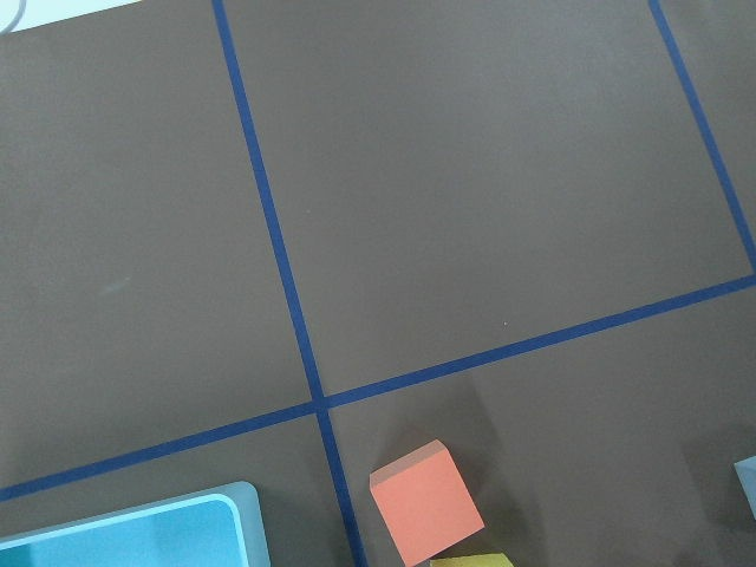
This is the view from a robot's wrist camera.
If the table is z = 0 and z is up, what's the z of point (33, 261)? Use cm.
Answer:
0
